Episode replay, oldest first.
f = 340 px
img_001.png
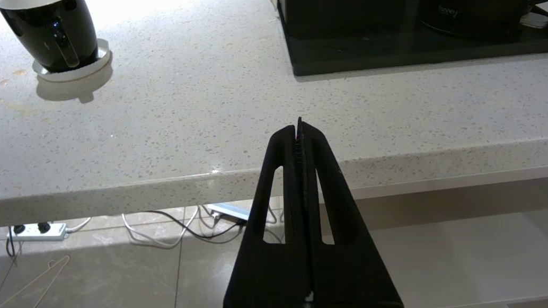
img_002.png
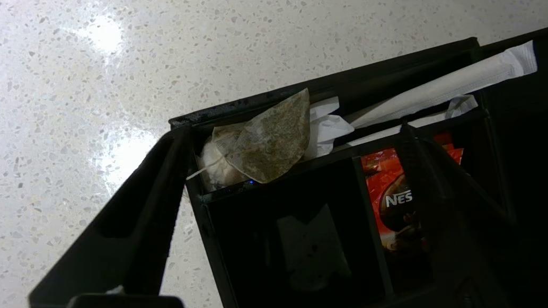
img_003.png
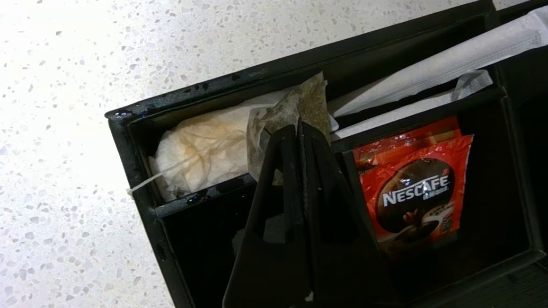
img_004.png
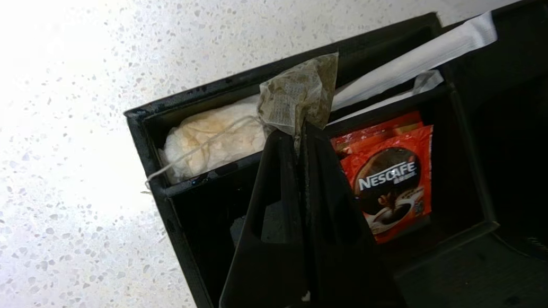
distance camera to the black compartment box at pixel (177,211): 14.6 cm.
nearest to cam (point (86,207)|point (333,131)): Point (333,131).
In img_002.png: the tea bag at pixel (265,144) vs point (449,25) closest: The tea bag at pixel (265,144).
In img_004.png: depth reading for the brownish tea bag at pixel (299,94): 13.6 cm.
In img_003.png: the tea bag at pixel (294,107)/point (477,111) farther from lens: Point (477,111).
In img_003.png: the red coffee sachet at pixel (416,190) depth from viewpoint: 17.0 cm.
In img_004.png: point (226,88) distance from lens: 14.9 cm.
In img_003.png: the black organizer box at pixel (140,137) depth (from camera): 12.0 cm.
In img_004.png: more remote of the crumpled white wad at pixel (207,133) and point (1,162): Point (1,162).
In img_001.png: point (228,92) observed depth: 36.1 cm.
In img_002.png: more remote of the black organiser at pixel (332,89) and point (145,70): Point (145,70).
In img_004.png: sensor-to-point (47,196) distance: 21.0 cm.
